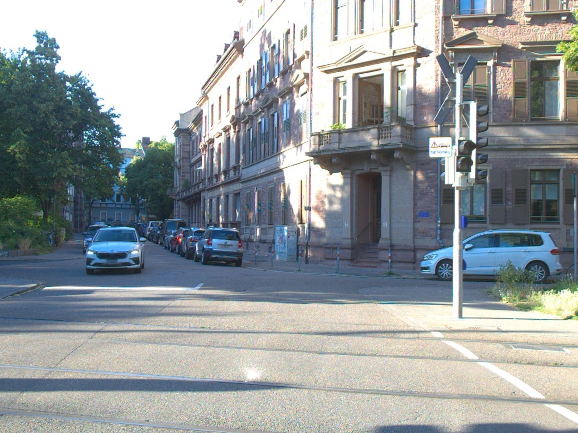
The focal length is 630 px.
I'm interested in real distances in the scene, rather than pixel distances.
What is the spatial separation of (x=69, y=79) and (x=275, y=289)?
32.7 metres

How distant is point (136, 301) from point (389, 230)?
49.6 feet

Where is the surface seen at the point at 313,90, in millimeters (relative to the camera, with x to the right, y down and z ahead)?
(1141, -5511, 29182)

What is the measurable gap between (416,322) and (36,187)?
126 ft

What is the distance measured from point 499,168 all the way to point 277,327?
17.3 meters

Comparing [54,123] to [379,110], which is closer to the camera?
[379,110]

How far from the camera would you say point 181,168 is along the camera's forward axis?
249 ft

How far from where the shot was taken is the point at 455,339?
9.04 meters

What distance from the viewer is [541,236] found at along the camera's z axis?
20596 mm

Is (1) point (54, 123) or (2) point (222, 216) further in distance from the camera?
(2) point (222, 216)

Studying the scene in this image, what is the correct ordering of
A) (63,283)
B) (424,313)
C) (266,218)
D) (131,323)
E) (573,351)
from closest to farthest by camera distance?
(573,351), (131,323), (424,313), (63,283), (266,218)

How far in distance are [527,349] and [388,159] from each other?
1858cm

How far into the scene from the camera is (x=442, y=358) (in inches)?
300

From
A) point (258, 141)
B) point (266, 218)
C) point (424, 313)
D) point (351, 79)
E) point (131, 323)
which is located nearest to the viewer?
point (131, 323)

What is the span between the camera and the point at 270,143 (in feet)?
120

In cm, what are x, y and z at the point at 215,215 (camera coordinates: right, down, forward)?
(-603, -6, 5182)

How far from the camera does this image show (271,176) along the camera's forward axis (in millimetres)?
35809

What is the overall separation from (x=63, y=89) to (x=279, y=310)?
1399 inches

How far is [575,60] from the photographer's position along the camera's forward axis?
17660 millimetres

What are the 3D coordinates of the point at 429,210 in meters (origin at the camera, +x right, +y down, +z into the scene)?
(5.55, -0.23, 25.26)

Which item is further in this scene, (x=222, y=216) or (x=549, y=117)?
(x=222, y=216)

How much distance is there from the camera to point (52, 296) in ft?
46.4

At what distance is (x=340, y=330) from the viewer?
963 centimetres
